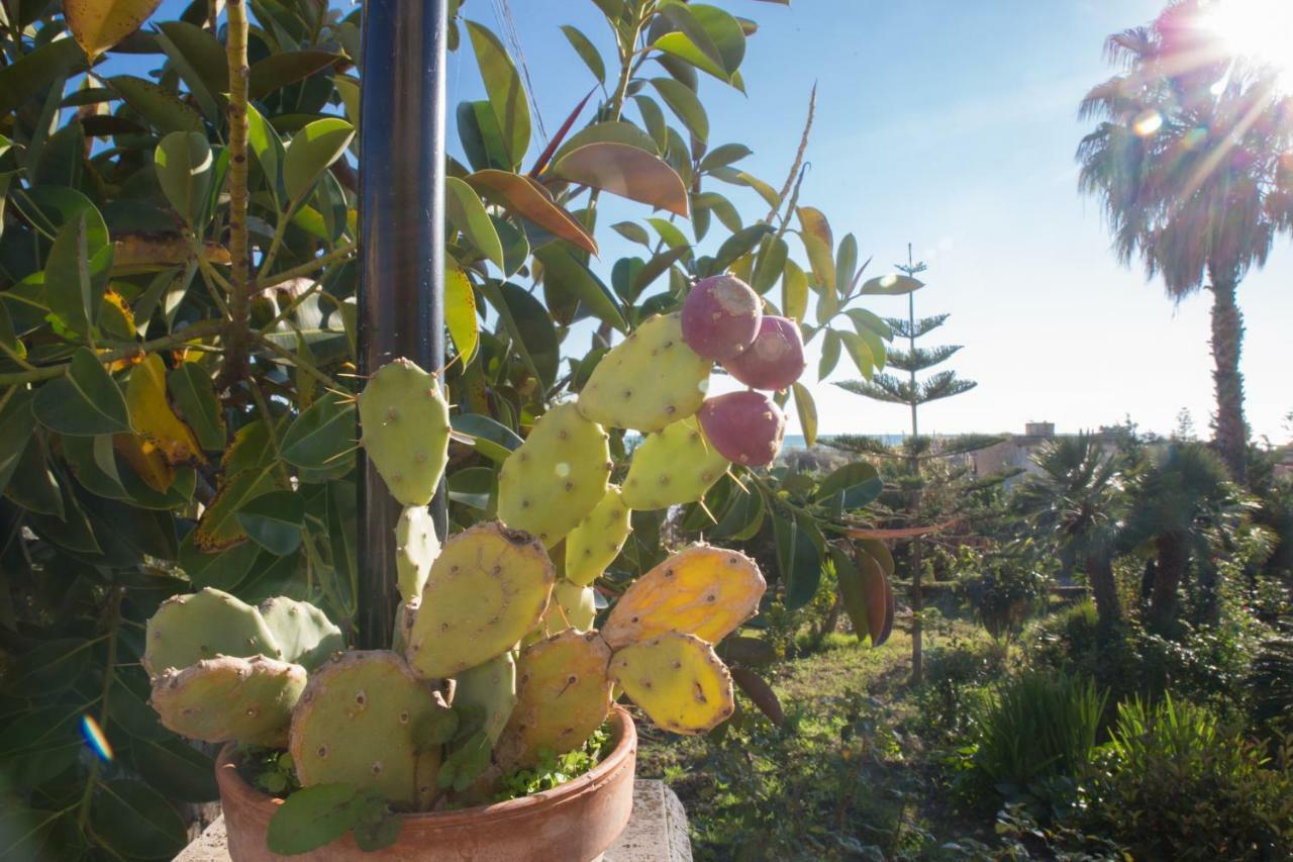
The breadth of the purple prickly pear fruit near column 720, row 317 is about 6.0 cm.
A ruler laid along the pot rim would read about 32.1 cm.
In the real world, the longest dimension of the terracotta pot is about 31.7 cm.
